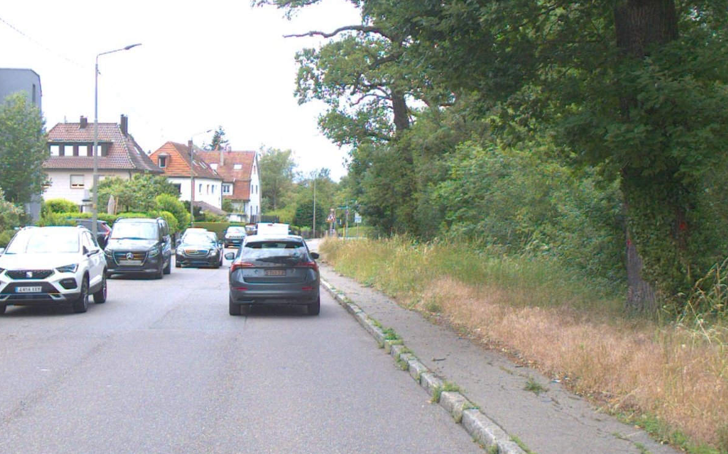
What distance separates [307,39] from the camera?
47.3 m

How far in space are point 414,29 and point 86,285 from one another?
8.10 meters

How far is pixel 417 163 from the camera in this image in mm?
49051

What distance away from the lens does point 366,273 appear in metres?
30.6

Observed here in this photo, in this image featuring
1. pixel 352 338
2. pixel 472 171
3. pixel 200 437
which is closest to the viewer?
pixel 200 437

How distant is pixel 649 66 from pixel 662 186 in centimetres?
166

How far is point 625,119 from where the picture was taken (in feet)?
48.9

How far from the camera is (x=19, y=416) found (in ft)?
27.9

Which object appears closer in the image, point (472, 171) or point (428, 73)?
point (428, 73)

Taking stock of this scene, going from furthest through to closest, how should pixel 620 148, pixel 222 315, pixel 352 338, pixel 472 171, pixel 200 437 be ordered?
1. pixel 472 171
2. pixel 222 315
3. pixel 352 338
4. pixel 620 148
5. pixel 200 437

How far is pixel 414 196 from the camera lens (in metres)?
48.3

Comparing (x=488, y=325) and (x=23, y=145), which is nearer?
(x=488, y=325)

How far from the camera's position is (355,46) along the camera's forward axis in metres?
45.9

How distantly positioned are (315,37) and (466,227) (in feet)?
53.9

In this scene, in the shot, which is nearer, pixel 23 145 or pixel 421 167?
pixel 421 167

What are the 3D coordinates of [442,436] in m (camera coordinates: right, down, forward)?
(0.63, 1.61, 8.00)

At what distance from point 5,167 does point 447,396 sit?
172ft

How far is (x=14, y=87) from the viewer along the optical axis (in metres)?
60.5

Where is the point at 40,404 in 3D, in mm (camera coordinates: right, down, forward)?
(-3026, 1587, 9082)

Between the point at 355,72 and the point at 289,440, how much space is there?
41442 millimetres

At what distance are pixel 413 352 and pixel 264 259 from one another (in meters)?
5.54

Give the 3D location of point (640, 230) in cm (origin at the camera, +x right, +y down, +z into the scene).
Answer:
(406, 6, 1490)

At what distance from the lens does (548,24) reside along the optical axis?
1658 centimetres
